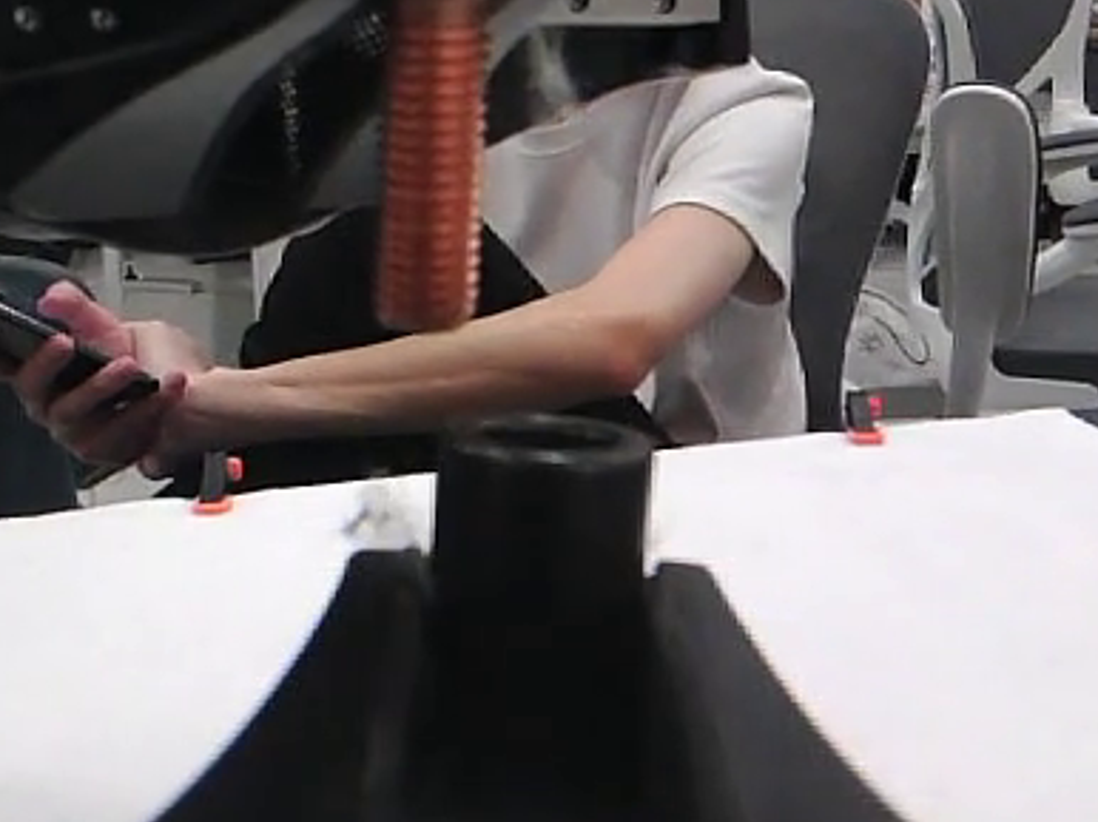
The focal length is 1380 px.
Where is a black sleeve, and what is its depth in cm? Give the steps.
Position in the image: (539, 524)
Edge pixels: (432, 636), (644, 655)
Size in pixels = sqrt((644 - 432)^2 + (655 - 636)^2) = 213 px
Actual size ≈ 1.6 cm
Distance = focal length * actual size / size in pixels = 1380 * 1.6 / 213 = 10.4 cm
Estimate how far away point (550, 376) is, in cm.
76.9
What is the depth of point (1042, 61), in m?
3.378
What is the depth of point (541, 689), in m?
0.102
